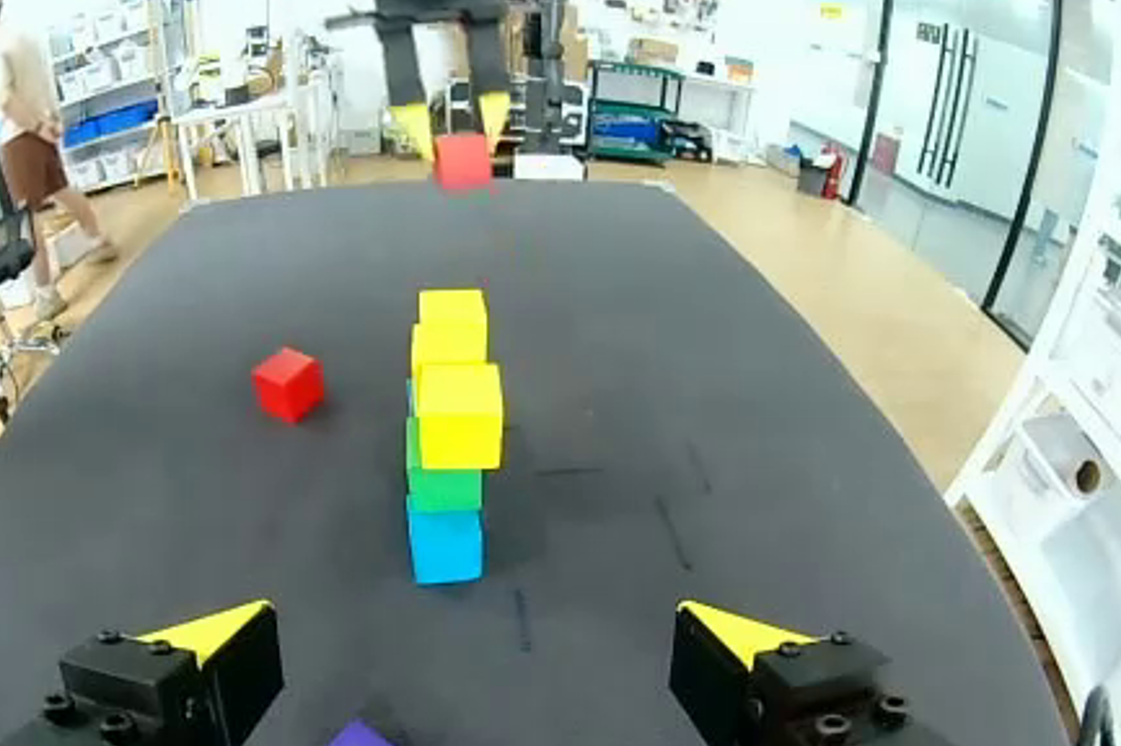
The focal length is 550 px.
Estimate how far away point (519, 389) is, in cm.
35.0
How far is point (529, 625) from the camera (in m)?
0.225
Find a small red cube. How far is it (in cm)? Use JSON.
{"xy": [286, 379], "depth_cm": 30.5}
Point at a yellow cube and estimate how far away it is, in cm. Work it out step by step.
Pixel: (459, 397)
Opposite edges: (460, 366), (460, 470)
Size in the image = 470 − 366 = 104 px
Actual size ≈ 4.0 cm
Distance from the camera = focal length × actual size / size in the image = 550 × 4.0 / 104 = 21.2 cm
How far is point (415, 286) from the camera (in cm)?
45.4
